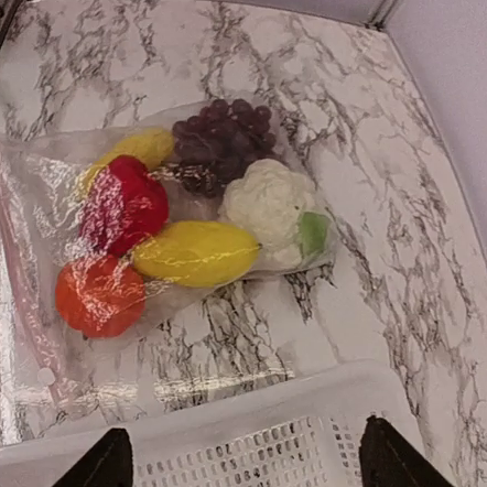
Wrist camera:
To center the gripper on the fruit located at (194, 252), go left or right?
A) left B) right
A)
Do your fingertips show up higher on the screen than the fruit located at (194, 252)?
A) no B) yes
A)
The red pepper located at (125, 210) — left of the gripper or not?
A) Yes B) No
A)
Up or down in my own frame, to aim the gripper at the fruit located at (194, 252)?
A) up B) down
B)
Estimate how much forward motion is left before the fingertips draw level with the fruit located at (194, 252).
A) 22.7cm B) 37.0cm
A)
